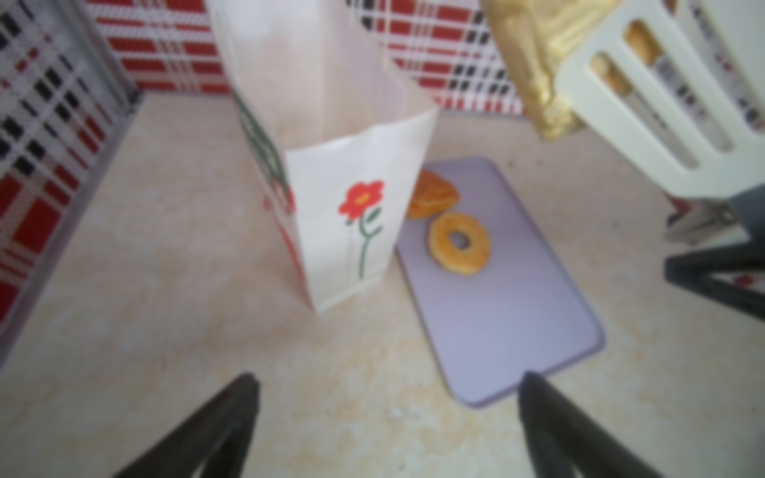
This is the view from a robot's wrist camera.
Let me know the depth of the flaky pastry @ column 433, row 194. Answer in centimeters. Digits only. 45.1
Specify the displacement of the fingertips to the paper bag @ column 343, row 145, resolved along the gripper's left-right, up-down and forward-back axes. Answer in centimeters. 2.4 to the left, then 6.2 up, then 10.0 forward
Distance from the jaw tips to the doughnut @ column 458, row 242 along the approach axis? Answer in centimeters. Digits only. 33.6
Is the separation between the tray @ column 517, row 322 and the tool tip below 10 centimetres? no
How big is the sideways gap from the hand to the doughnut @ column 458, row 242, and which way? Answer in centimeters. 12.2 to the right
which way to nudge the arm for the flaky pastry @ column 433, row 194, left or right right
